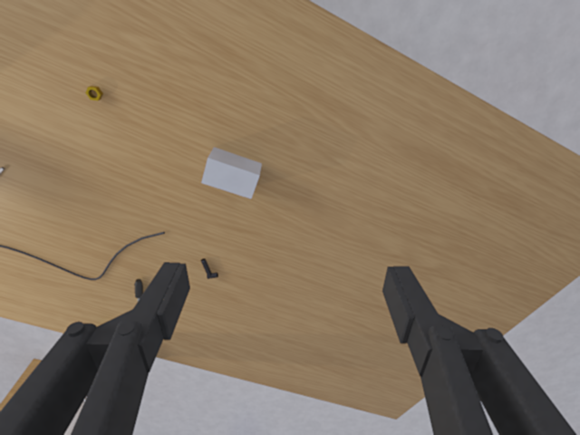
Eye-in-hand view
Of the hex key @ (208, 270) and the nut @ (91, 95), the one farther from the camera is the hex key.
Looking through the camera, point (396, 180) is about 0.388m away.
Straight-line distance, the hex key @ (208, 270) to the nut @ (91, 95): 0.251m.
